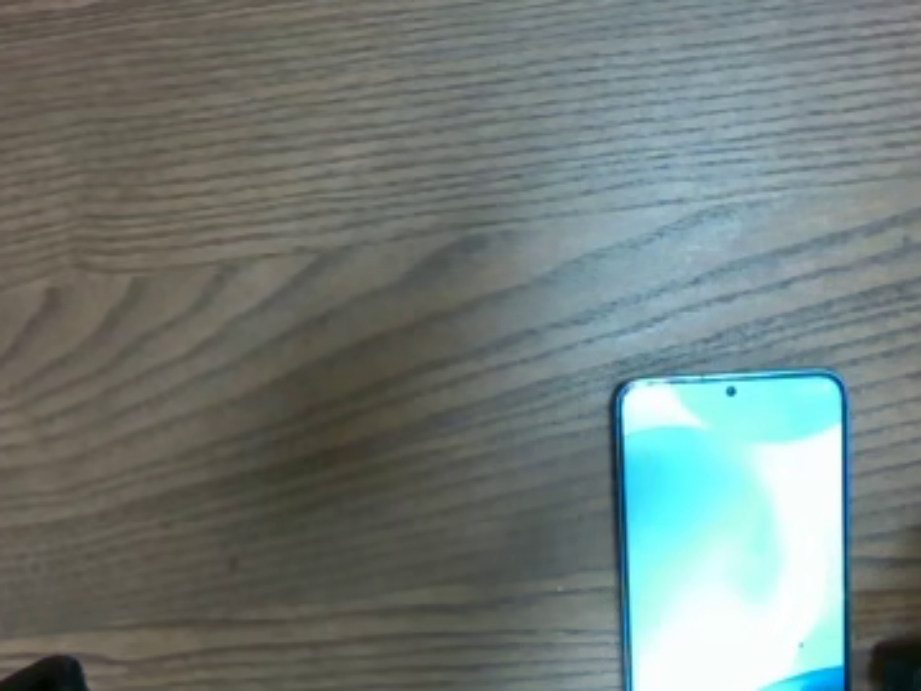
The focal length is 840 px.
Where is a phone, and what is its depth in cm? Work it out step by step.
Position in the image: (732, 438)
Edges: (624, 601), (844, 599)
Span in the image = sqrt((844 - 624)**2 + (601 - 599)**2) = 220 px
Actual span ~ 7.3 cm
Distance from the camera = focal length * actual span / span in the image = 840 * 7.3 / 220 = 27.9 cm
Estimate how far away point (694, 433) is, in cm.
27.2
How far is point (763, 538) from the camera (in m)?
0.275
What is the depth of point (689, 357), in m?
0.278
